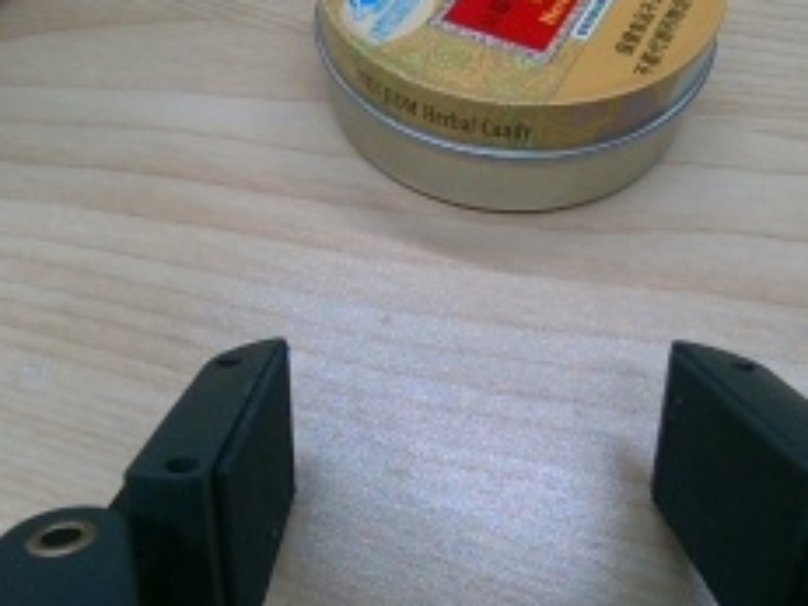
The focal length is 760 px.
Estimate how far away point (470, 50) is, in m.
0.118
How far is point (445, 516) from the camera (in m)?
0.107
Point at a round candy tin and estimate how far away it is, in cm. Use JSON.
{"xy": [519, 61], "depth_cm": 11.7}
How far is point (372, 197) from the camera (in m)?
0.135
